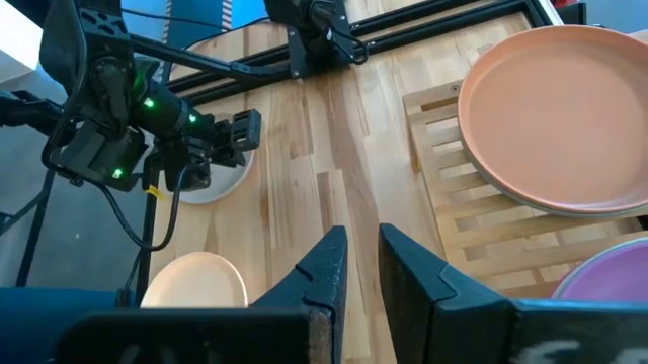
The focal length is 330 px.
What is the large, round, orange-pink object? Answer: It is a plate.
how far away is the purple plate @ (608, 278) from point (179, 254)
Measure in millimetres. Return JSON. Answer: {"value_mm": 568}
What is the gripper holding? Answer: The gripper isn't holding anything.
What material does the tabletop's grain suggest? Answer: Wood
